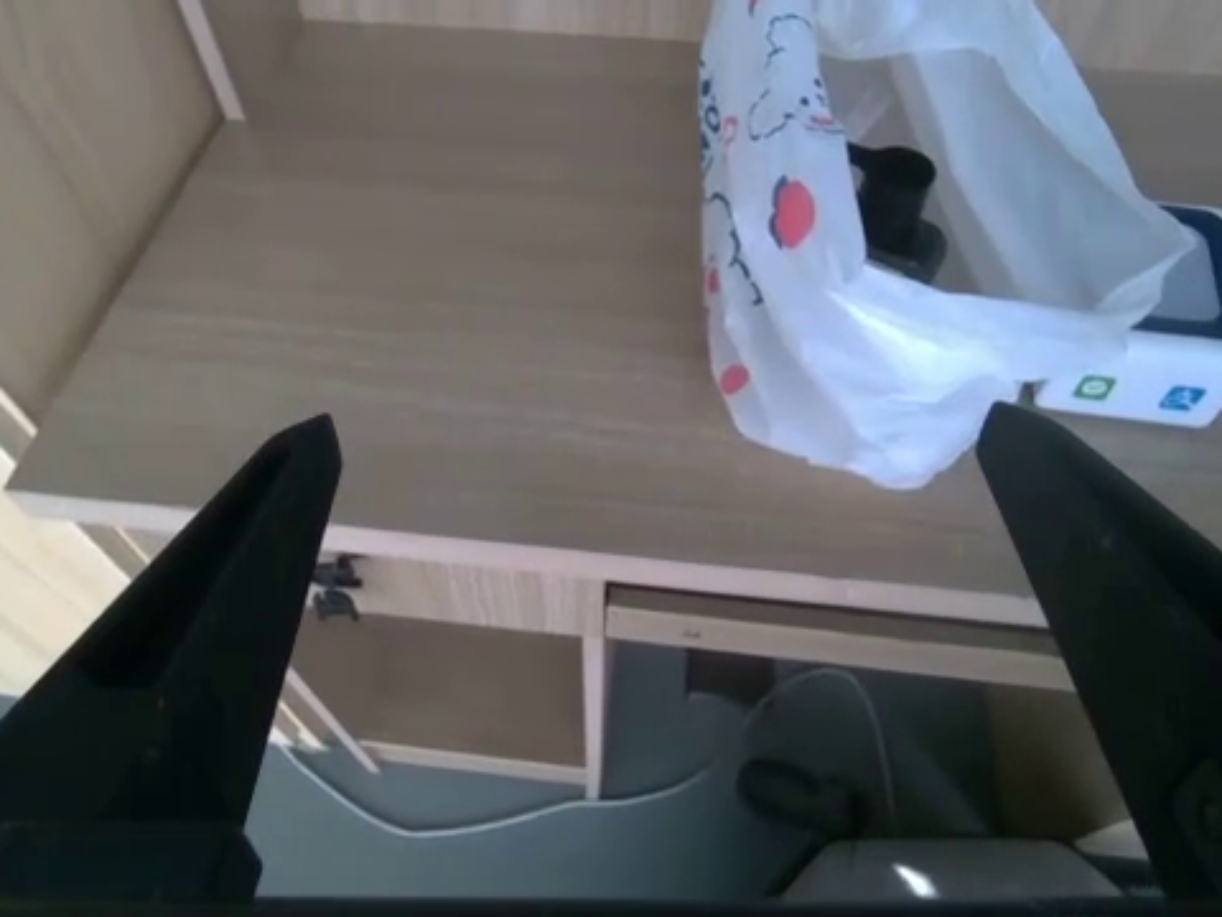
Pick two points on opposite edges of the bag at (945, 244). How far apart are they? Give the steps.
True span ≈ 22.6 cm
Edges: (703, 244), (1195, 244)
Span in the image = 1195 − 703 = 492 px
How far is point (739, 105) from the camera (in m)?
0.38
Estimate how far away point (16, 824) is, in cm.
6.6
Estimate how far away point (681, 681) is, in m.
1.10
